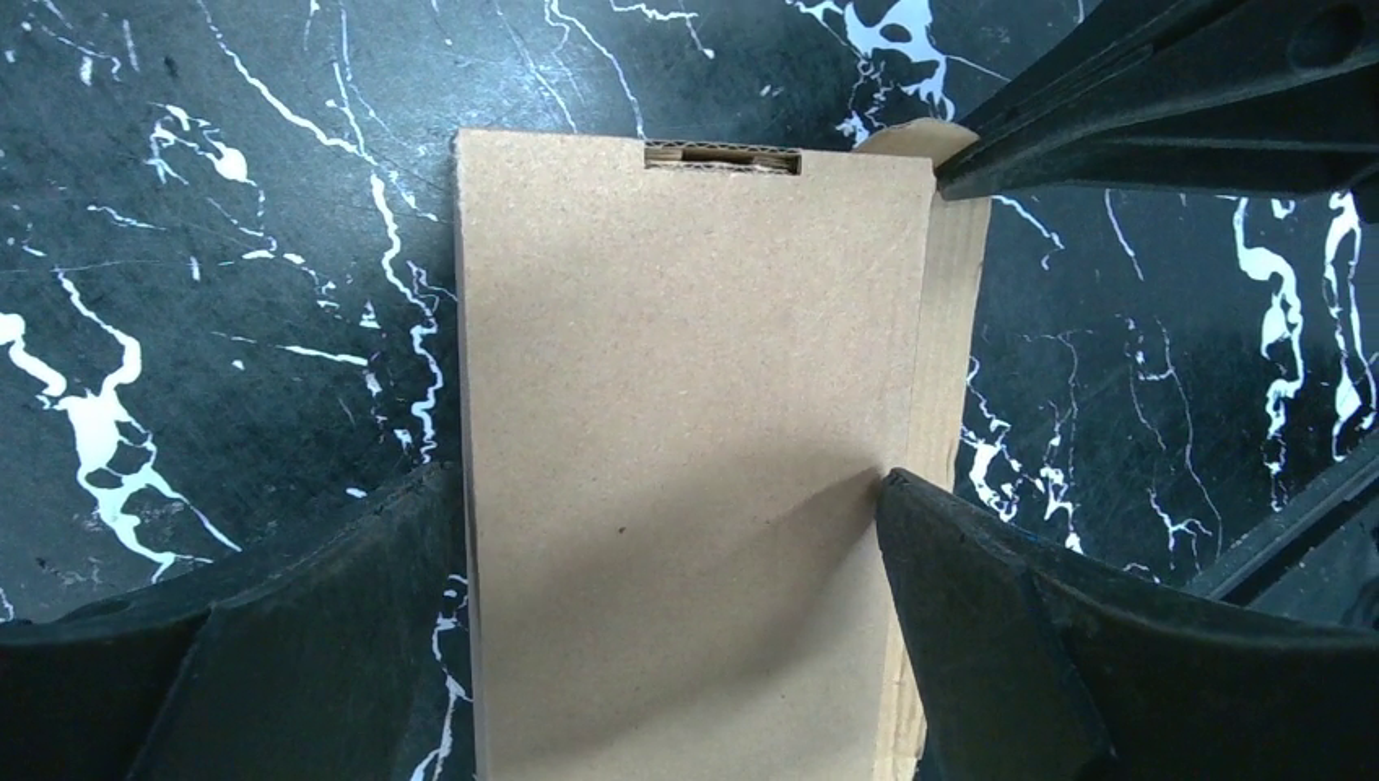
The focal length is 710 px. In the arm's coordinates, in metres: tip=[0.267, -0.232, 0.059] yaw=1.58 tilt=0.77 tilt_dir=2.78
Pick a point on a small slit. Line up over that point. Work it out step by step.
Small slit: at (721, 158)
Going straight down, the gripper lands at: (665, 480)
Offset right in the image ≈ 0.007 m
Offset up in the image ≈ 0.065 m
Image right, in the arm's axes = (cos(yaw), sin(yaw)) = (cos(1.58), sin(1.58)) = (-0.009, 1.000)
Image up, in the arm's axes = (-sin(yaw), cos(yaw)) = (-1.000, -0.009)
Move = offset right × image right + offset up × image up = 0.007 × (-0.009, 1.000) + 0.065 × (-1.000, -0.009) = (-0.065, 0.006) m
Goal = tip + move = (0.267, -0.232) + (-0.065, 0.006) = (0.202, -0.226) m
Length of the move = √((-0.065)² + 0.006²) = 0.065 m
Already lined up (within 0.02 m)? 0.065 ≥ 0.02, so no
